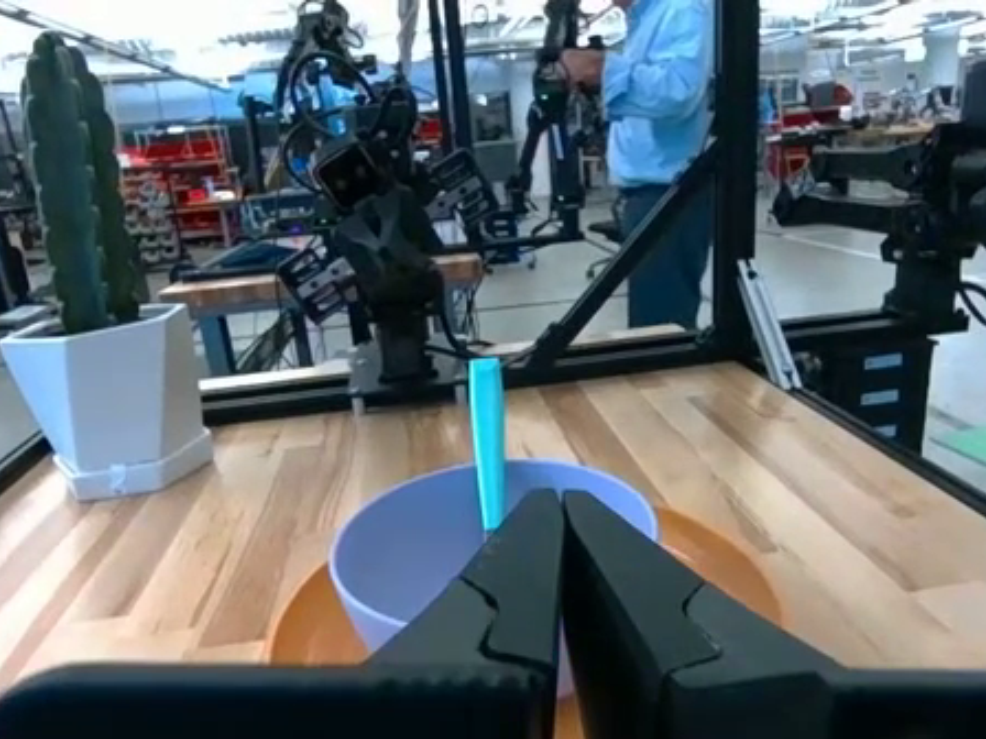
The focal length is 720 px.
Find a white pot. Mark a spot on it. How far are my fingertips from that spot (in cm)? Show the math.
Where the fingertips would meet: at (571, 527), depth ≈ 11.0 cm
White pot: at (106, 381), depth ≈ 58.7 cm
Forward = object depth − fingertip depth = 58.7 − 11.0 = 47.7 cm
Right of the fingertips ≈ -34.0 cm
Down from the fingertips ≈ -3.7 cm
Straight-line distance = √(forward² + right² + down²) = √(47.7² + (-34.0)² + (-3.7)²) = 58.7 cm
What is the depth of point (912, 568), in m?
0.416
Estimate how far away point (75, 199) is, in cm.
57.6
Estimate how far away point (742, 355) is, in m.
0.795
